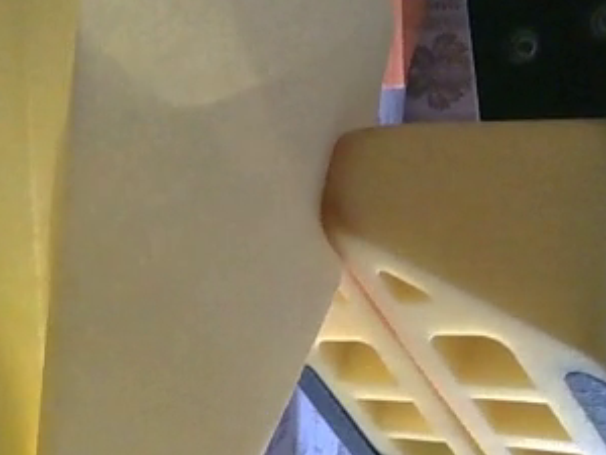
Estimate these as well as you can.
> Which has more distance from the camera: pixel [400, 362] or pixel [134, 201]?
pixel [400, 362]
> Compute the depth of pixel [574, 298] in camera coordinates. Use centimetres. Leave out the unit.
9.6
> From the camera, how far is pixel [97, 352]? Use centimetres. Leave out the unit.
8.3
